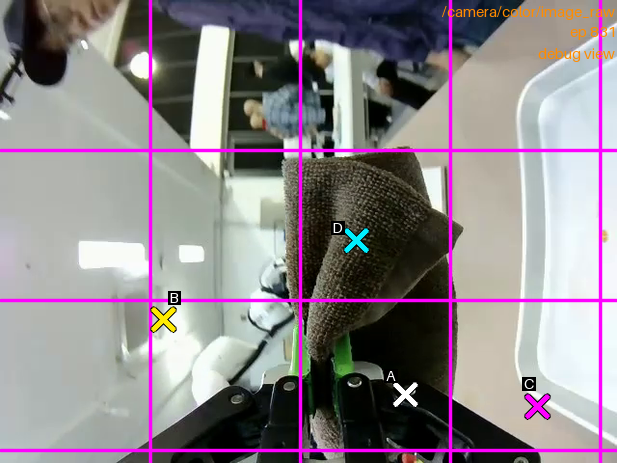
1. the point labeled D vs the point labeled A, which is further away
the point labeled D
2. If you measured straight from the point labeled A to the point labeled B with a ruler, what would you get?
approx. 149.4 inches
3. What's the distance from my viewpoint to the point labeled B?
approx. 135.9 inches
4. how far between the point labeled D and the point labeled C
approx. 15.6 inches
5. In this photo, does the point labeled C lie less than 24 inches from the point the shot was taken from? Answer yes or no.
yes
